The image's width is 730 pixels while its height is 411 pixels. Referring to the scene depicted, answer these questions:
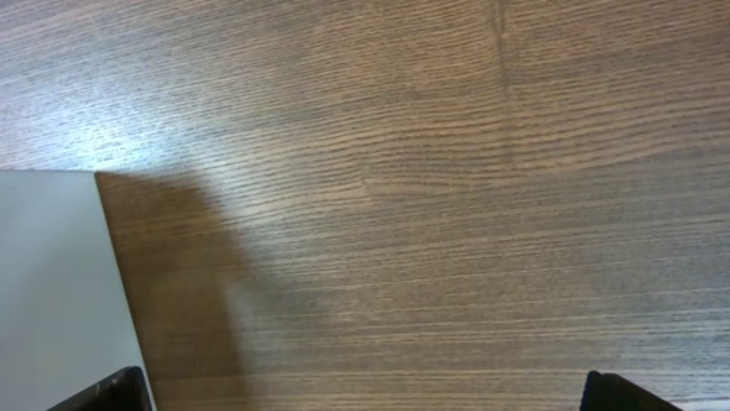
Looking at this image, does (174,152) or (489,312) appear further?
(174,152)

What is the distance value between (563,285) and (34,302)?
25.2cm

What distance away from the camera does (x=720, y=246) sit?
0.215 meters

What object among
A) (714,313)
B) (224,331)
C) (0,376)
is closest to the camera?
(0,376)

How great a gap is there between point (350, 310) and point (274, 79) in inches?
5.12

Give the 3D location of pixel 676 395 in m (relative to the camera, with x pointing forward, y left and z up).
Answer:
(0.222, -0.152, -0.092)

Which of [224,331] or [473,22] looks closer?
[473,22]

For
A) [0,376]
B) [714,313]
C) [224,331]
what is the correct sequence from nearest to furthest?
[0,376] → [714,313] → [224,331]

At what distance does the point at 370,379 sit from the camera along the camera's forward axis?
25.4cm

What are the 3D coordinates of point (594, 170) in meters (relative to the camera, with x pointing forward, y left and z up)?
(0.225, -0.111, 0.017)

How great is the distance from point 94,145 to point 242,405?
6.86 inches

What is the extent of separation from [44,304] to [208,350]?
86 millimetres

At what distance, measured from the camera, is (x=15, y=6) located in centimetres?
28.7

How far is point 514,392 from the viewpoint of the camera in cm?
23.8

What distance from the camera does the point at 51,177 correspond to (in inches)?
9.81

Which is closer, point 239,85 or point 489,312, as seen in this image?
point 489,312

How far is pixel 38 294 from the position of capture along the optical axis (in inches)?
8.80

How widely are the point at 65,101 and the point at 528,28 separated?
26.3cm

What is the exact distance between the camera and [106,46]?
27.6 cm

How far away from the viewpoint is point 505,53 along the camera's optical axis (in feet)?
0.758

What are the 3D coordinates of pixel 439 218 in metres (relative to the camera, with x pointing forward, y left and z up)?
(0.242, -0.038, -0.007)

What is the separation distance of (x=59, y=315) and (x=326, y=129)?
0.525ft

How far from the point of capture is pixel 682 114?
0.216m
